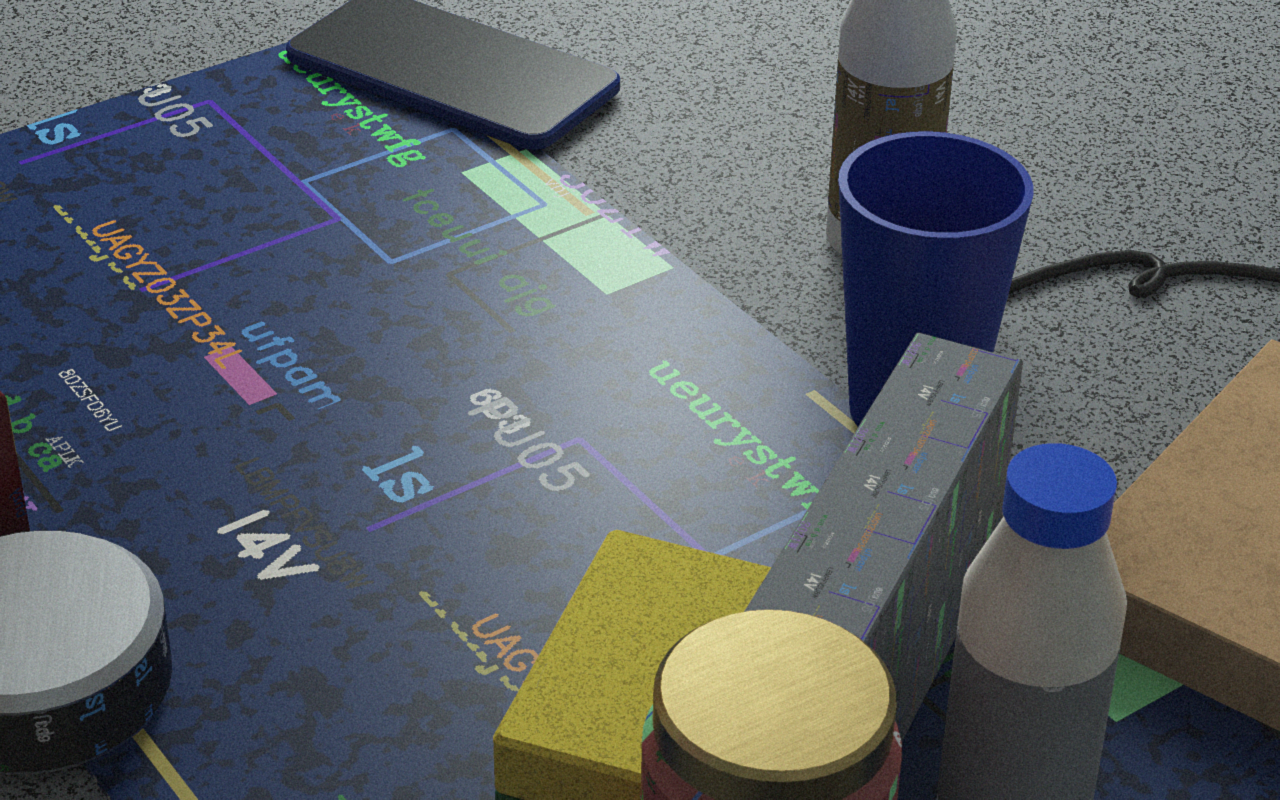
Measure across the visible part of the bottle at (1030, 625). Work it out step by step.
Physical size: about 4.6 cm
Edges: (959, 616), (1121, 637)
Apparent size = sqrt((1121 - 959)^2 + (637 - 616)^2) = 163 px
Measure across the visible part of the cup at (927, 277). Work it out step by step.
Physical size: about 6.0 cm
Edges: (843, 281), (1013, 273)
Apparent size = sqrt((1013 - 843)^2 + (281 - 273)^2) = 170 px
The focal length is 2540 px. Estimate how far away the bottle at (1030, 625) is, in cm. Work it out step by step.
Depth = focal length * physical size / apparent size = 2540 * 4.6 / 163 = 71.7 cm
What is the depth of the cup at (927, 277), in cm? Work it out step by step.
Depth = focal length * physical size / apparent size = 2540 * 6.0 / 170 = 89.6 cm
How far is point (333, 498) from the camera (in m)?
0.91
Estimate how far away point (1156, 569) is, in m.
0.84
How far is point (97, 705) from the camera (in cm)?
78.9
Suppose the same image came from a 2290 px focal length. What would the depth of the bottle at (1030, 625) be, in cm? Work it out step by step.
Depth = focal length * physical size / apparent size = 2290 * 4.6 / 163 = 64.6 cm
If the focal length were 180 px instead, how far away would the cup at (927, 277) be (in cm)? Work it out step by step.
Depth = focal length * physical size / apparent size = 180 * 6.0 / 170 = 6.4 cm
